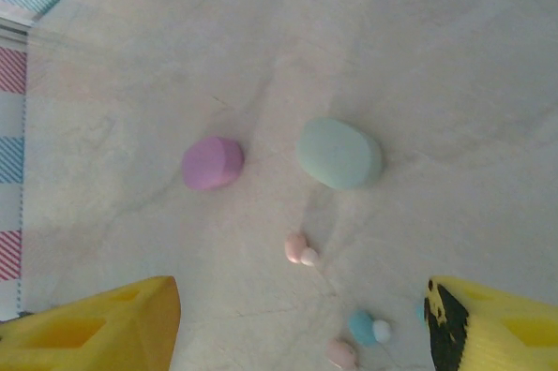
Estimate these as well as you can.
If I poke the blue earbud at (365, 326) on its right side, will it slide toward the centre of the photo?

yes

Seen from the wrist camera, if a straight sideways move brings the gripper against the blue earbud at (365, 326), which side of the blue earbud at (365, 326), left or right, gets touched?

left

